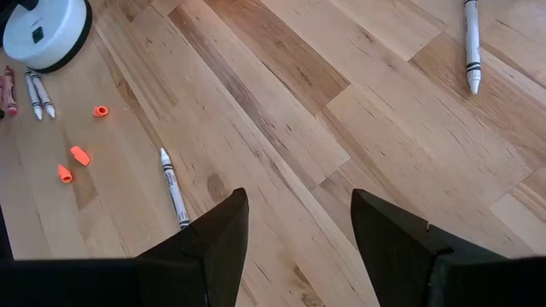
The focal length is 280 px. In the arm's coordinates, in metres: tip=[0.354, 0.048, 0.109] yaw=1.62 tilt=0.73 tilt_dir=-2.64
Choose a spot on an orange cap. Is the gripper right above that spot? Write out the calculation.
Orange cap: pixel (80, 156)
Where the gripper would land: (346, 216)
Offset right in the image ≈ -0.292 m
Offset up in the image ≈ 0.069 m
Image right, in the arm's axes = (cos(yaw), sin(yaw)) = (cos(1.62), sin(1.62)) = (-0.049, 0.999)
Image up, in the arm's axes = (-sin(yaw), cos(yaw)) = (-0.999, -0.049)
Move = offset right × image right + offset up × image up = -0.292 × (-0.049, 0.999) + 0.069 × (-0.999, -0.049) = (-0.055, -0.295) m
Target = tip + move = (0.354, 0.048) + (-0.055, -0.295) = (0.299, -0.247) m
Distance to move = √((-0.055)² + (-0.295)²) = 0.300 m
Lined up (within 0.02 m)? 0.300 ≥ 0.02, so no
